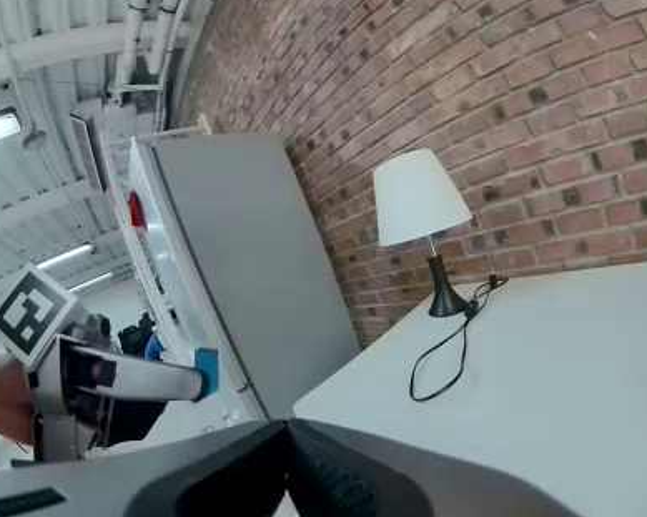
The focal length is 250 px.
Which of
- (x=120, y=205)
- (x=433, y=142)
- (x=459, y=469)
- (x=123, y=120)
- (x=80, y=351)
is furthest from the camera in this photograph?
(x=123, y=120)

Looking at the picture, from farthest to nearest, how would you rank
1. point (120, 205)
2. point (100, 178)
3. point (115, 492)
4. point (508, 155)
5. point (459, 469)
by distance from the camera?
1. point (100, 178)
2. point (120, 205)
3. point (508, 155)
4. point (459, 469)
5. point (115, 492)

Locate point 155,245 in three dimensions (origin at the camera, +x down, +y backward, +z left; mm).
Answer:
(-66, -798, 601)

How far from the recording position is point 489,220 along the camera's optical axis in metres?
0.631

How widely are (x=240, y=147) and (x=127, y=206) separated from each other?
0.661 meters

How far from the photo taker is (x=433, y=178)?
19.76 inches

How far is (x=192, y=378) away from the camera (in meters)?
0.147

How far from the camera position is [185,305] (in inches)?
29.12

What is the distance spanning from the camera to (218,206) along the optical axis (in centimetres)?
76.8

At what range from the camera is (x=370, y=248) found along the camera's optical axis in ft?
3.121

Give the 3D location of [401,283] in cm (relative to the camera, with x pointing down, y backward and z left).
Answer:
(8.5, -89.1, -28.1)

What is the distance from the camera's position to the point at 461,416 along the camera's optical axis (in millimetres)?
254

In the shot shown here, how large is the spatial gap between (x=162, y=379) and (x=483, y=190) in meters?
0.768

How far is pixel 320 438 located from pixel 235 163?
0.921 meters

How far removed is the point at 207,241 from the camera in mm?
718

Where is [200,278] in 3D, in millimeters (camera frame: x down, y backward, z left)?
(51, -680, 358)

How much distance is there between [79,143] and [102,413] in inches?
105.17

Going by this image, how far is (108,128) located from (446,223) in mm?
2473

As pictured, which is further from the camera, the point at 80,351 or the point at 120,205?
the point at 120,205

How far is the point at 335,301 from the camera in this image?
3.277ft

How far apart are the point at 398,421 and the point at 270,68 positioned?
1319 mm

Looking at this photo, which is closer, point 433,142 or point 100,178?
point 433,142

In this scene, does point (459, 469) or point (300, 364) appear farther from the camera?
point (300, 364)
